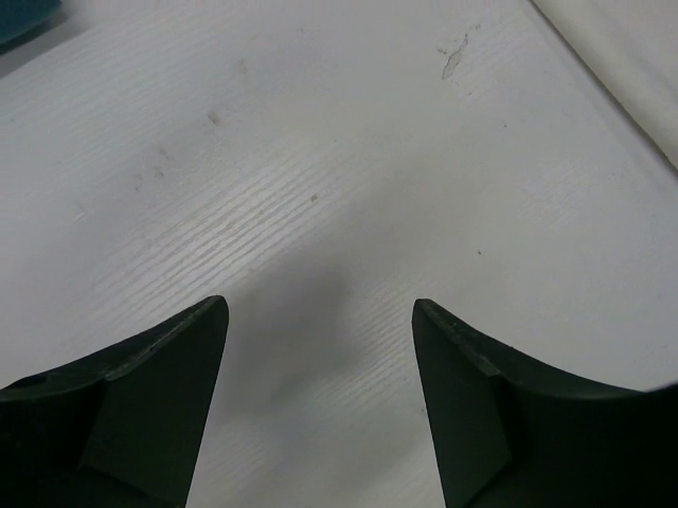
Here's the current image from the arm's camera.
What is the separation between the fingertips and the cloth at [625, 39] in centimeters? ~23.8cm.
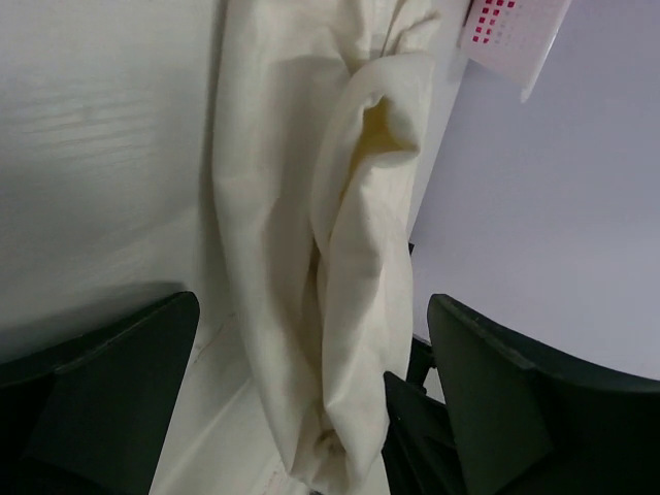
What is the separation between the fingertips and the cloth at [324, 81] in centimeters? ~8.5cm.
